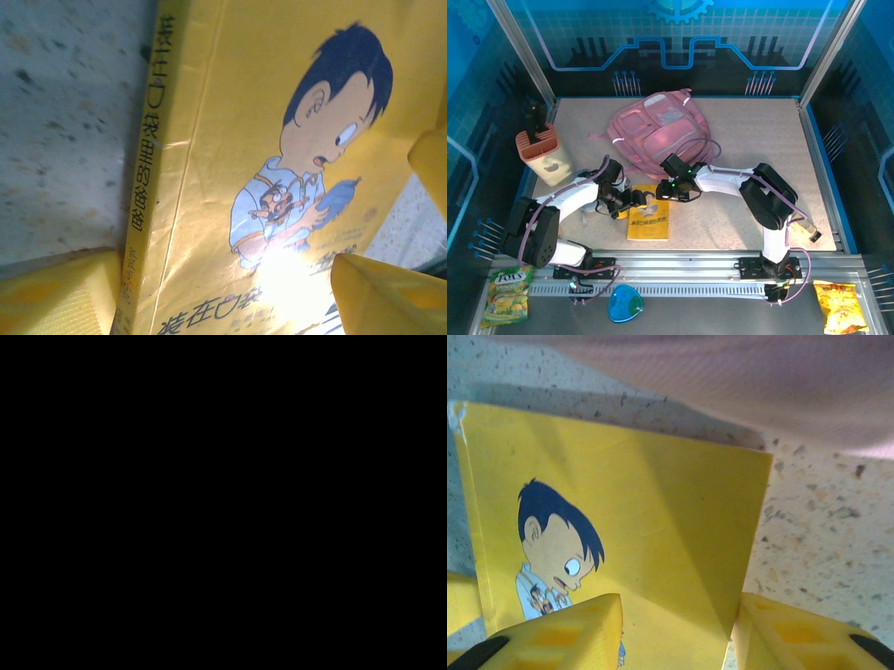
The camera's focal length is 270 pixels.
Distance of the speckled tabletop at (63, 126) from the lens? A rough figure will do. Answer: 69 mm
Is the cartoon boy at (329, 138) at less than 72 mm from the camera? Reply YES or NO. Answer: NO
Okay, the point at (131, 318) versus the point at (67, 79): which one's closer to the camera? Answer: The point at (67, 79)
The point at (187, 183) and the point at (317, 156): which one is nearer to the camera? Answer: The point at (187, 183)
